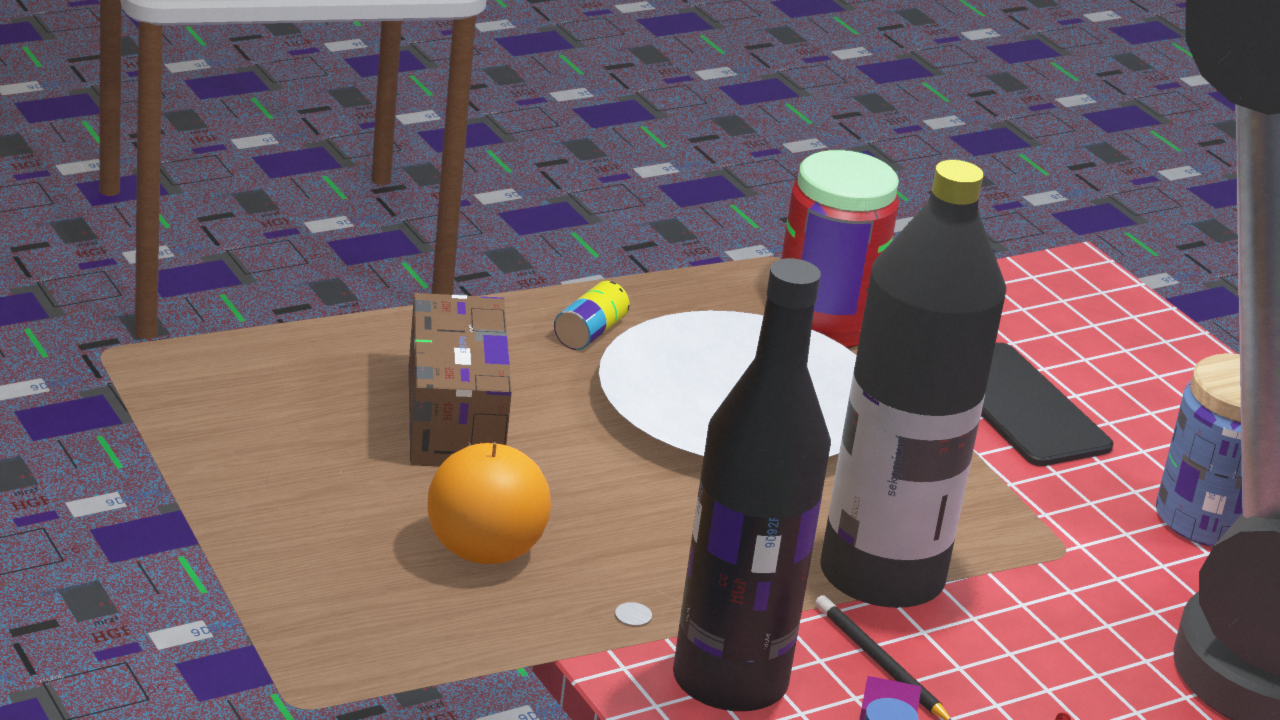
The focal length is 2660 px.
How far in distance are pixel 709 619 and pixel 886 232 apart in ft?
1.599

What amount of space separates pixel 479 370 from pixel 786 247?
1.025 feet

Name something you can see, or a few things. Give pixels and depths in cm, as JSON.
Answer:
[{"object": "jar", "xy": [841, 233], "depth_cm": 203.2}, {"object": "bottle", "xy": [756, 513], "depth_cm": 161.3}]

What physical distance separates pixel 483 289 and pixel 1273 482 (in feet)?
6.435

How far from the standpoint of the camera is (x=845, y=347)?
6.743 feet

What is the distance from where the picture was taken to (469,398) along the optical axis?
186.3cm

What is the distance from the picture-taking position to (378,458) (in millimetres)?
1892

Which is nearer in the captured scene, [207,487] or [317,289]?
[207,487]

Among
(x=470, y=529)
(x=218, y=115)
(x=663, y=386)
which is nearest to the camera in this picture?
(x=470, y=529)

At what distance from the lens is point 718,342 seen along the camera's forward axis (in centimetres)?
206.3

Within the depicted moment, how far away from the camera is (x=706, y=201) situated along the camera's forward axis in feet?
12.552

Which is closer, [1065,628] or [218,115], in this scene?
[1065,628]

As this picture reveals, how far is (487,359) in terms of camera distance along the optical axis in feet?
6.220

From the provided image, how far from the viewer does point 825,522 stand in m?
1.885

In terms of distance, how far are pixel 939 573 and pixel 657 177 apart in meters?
2.112

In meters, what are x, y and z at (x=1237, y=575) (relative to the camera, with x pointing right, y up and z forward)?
(0.383, -0.138, 1.704)

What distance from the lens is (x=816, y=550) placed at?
1.854 metres

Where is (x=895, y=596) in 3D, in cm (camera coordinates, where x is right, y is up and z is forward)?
(17.3, -16.0, 180.1)
